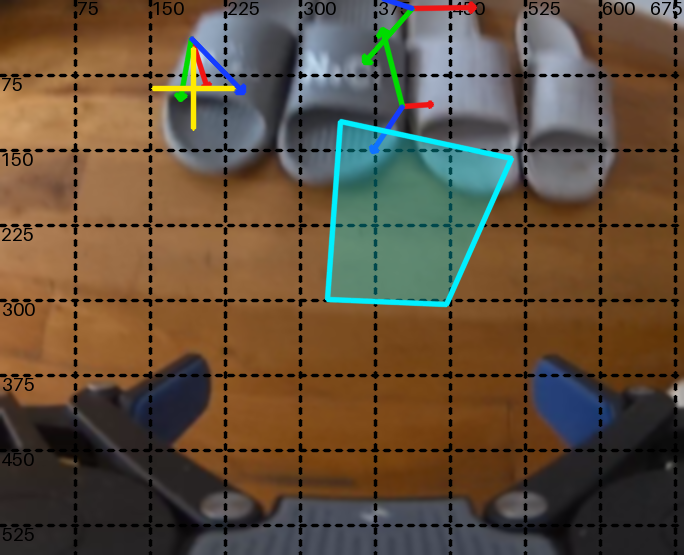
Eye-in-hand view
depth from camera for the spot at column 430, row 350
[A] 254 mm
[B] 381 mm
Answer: B
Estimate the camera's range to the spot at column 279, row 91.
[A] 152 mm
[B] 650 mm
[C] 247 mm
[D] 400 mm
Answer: D
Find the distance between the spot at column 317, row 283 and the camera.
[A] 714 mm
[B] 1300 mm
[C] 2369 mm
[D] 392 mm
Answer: D
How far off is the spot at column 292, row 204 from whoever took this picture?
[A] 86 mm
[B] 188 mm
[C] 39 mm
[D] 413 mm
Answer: D
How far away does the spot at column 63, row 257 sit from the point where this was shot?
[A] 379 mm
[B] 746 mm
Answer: A
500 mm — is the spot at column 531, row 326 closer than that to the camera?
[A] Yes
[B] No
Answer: A
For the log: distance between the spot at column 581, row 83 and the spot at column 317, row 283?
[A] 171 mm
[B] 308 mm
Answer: B
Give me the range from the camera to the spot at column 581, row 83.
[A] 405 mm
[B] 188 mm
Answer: A
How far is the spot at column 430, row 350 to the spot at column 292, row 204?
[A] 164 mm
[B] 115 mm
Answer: A
